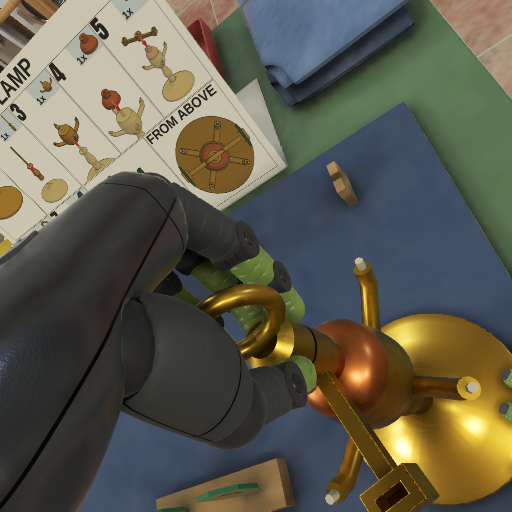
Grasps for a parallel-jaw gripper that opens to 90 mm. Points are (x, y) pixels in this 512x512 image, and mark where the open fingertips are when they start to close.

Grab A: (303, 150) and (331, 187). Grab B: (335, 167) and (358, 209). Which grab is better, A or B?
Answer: B

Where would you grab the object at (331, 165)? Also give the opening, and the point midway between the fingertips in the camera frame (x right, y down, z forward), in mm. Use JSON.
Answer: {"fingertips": [[333, 195], [359, 179]], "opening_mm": 33, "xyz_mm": [99, -75, 490]}

